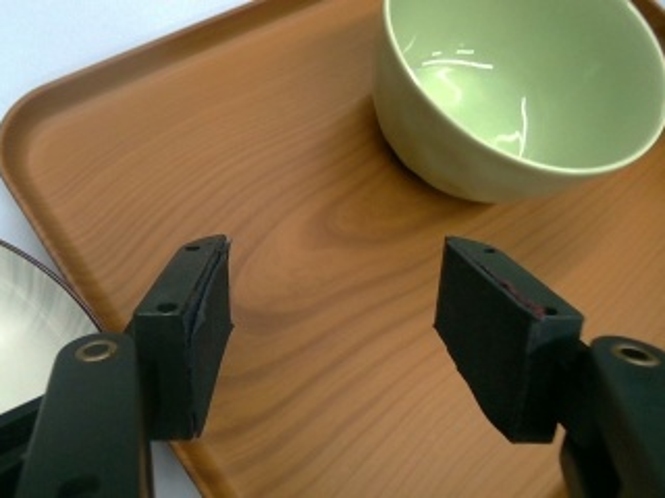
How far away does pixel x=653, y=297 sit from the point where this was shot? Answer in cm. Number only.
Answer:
24.0
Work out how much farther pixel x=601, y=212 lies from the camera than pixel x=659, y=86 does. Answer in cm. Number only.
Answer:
5.4
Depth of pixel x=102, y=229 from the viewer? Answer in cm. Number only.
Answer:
17.7
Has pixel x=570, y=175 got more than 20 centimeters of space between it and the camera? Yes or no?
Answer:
no
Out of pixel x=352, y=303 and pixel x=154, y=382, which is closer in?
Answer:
pixel x=154, y=382
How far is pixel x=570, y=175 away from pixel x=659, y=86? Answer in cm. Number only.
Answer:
7.2
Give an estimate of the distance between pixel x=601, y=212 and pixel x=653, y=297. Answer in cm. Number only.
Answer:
4.9
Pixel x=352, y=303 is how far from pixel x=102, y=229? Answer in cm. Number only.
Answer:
10.9
